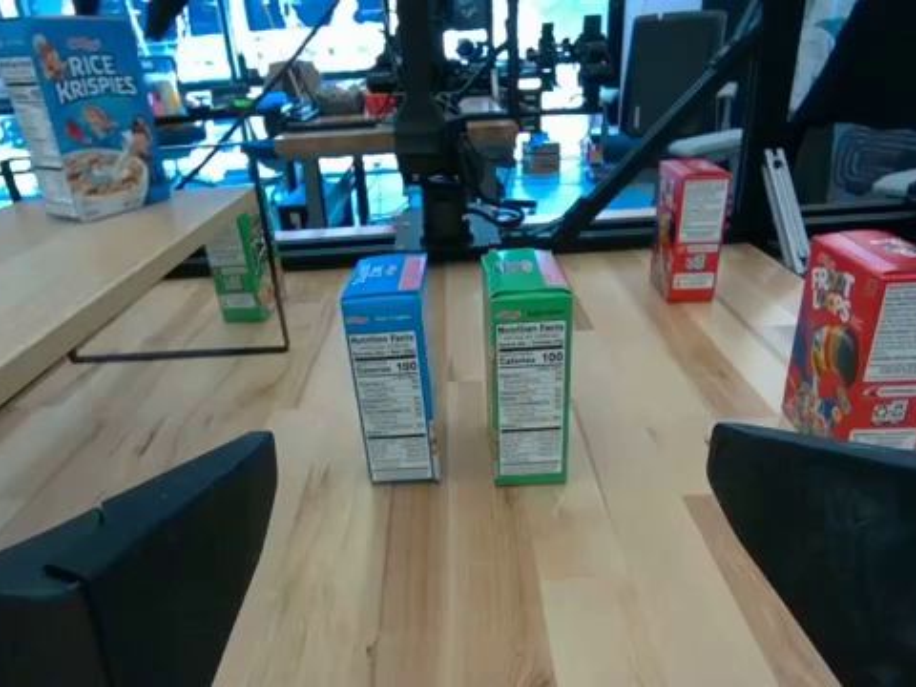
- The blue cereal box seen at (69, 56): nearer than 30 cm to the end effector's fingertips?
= nope
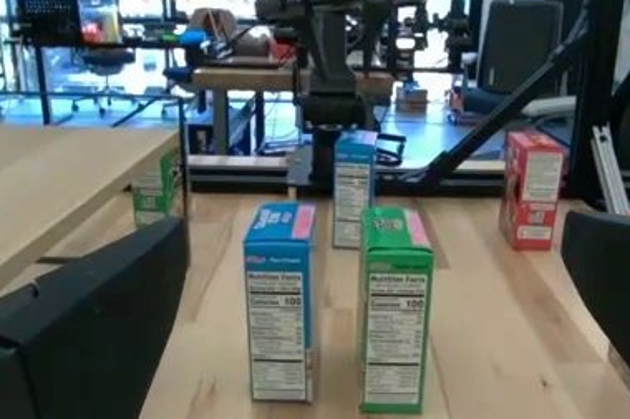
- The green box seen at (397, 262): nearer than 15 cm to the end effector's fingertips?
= nope
